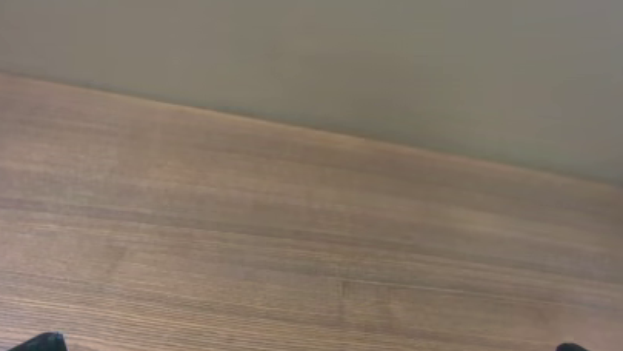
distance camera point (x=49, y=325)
about 11.7 in
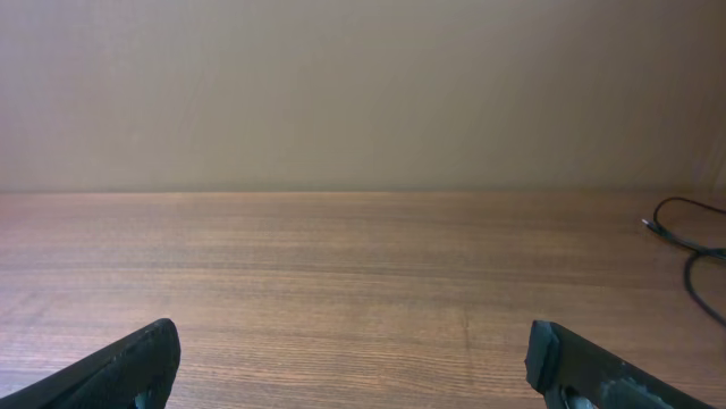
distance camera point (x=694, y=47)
about 20.1 in
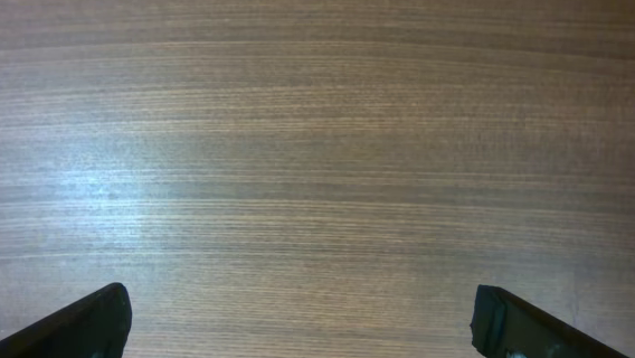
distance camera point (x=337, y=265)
about 10.8 in
